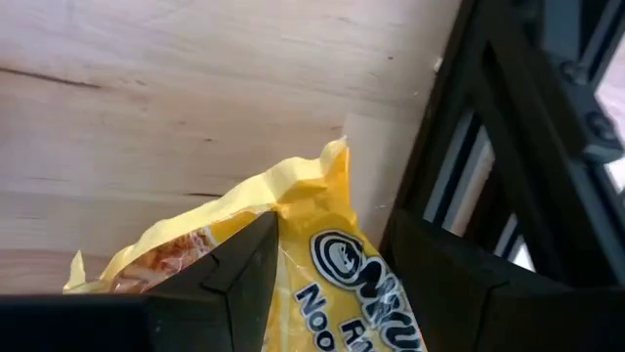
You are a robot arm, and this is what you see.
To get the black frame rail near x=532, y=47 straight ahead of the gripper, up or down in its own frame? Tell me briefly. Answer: It's up.
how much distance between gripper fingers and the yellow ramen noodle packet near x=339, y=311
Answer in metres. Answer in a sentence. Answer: Right now, the yellow ramen noodle packet near x=339, y=311 is 0.026 metres from the gripper tips.
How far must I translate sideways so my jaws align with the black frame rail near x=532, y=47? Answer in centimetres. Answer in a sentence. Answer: In the left-right direction, the black frame rail near x=532, y=47 is displaced from the claw by 6.4 centimetres to the right.
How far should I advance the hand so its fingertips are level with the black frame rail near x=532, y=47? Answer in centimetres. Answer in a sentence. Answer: Moving straight along its axis, the tool tip reaches the level of the black frame rail near x=532, y=47 after 1.8 centimetres.
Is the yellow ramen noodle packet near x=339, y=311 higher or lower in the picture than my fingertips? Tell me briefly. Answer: In the picture, the yellow ramen noodle packet near x=339, y=311 appears lower than the fingertips.
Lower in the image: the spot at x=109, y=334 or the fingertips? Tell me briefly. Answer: The spot at x=109, y=334 is lower in the image.
